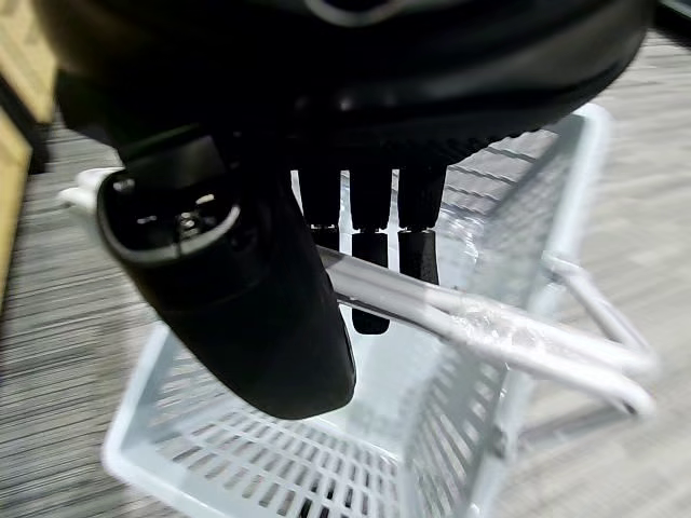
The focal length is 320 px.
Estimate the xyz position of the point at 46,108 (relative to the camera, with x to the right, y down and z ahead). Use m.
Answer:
(-0.953, -0.516, 1.037)

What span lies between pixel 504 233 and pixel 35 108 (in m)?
1.328

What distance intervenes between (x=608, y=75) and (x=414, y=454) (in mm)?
369

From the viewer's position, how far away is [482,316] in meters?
0.118

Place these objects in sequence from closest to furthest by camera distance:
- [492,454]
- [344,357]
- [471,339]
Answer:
[344,357]
[471,339]
[492,454]

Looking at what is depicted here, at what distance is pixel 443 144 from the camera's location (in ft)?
0.210

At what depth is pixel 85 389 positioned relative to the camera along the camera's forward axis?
1.976 ft

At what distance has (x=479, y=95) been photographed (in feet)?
0.174

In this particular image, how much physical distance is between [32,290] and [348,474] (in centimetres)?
79.9

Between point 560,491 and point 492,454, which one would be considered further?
point 560,491

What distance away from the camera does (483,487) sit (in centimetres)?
21.1

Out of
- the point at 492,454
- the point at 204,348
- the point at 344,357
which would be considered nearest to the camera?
the point at 204,348

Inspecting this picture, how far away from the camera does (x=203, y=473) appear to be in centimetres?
24.1

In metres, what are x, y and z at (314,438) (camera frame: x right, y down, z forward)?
(-0.031, 0.178, 0.342)

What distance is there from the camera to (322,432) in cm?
35.9

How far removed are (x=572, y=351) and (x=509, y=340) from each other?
0.89 inches

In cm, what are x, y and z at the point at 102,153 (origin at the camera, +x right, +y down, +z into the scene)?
(-73.1, -34.9, 98.6)

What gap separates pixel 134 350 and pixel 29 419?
0.190m

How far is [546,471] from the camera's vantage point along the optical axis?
561 millimetres

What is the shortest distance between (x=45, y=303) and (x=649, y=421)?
1.240 meters

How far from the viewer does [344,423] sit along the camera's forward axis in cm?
38.6

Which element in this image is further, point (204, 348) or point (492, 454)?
point (492, 454)

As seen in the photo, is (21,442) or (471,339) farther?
(21,442)
